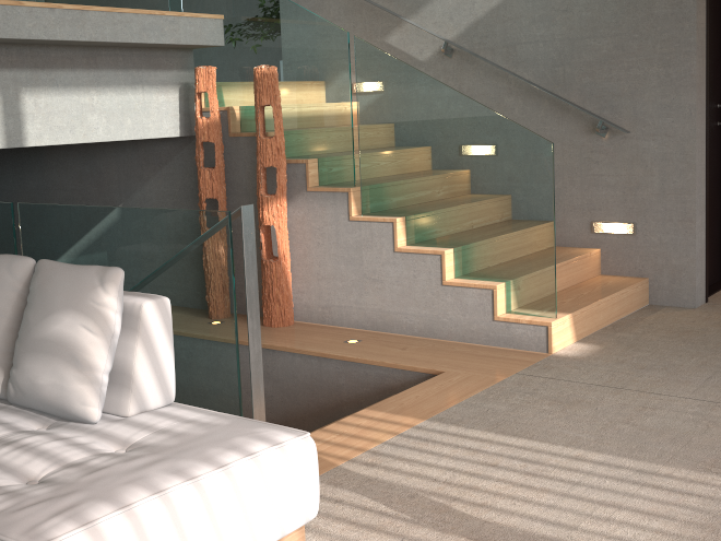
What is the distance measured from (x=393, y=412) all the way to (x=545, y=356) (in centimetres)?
117

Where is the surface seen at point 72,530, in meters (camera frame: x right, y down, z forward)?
(-0.67, 0.60, 2.25)

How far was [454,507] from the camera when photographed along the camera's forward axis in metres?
3.26

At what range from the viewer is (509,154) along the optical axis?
5.20 m

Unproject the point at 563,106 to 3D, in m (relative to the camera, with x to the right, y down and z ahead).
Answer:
(1.35, -1.09, 6.39)

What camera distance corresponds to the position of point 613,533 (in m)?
3.02

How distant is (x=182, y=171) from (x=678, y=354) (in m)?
3.46

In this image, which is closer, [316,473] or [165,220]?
[316,473]

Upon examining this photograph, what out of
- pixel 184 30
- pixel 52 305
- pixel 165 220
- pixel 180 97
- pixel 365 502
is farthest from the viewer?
pixel 180 97

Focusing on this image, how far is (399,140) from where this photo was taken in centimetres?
561

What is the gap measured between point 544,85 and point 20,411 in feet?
14.3

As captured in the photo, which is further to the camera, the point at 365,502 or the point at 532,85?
the point at 532,85

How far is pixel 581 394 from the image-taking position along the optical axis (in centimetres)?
444

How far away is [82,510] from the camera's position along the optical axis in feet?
7.67

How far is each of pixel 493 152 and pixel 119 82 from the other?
2.36 metres

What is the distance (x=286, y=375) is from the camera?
18.3 feet

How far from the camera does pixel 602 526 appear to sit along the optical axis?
308 centimetres

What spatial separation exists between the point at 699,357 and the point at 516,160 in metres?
1.39

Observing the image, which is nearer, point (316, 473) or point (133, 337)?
point (316, 473)

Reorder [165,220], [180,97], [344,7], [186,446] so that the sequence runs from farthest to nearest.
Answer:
[344,7] → [180,97] → [165,220] → [186,446]

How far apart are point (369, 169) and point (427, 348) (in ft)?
3.77

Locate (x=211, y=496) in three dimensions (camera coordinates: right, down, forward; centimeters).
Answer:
(-40, 60, 259)

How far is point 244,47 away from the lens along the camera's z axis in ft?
20.4
